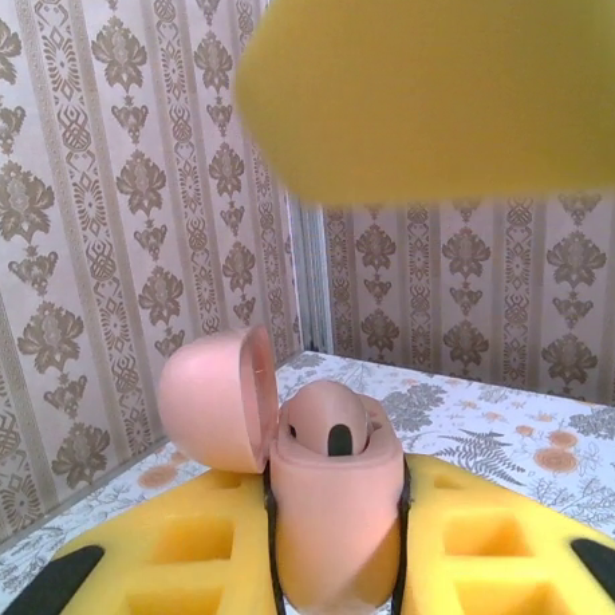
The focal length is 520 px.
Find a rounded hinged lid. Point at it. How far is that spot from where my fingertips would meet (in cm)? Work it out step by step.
Where the fingertips would meet: pixel (336, 485), depth: about 9.4 cm
Rounded hinged lid: pixel (219, 403), depth: about 7.4 cm
Forward = object depth - fingertip depth = 7.4 - 9.4 = -2.0 cm
Right of the fingertips: about -1.7 cm
Down from the fingertips: about -1.9 cm
Straight-line distance = sqrt(forward^2 + right^2 + down^2) = sqrt((-2.0)^2 + (-1.7)^2 + (-1.9)^2) = 3.2 cm
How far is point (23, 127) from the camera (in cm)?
48.0
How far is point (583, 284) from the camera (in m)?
0.653
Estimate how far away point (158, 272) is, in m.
0.627
